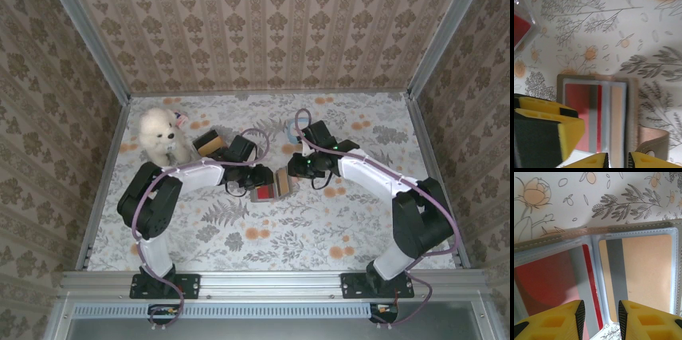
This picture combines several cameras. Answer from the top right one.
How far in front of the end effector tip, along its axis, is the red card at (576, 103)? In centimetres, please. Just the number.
11.4
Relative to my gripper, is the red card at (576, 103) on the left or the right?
left
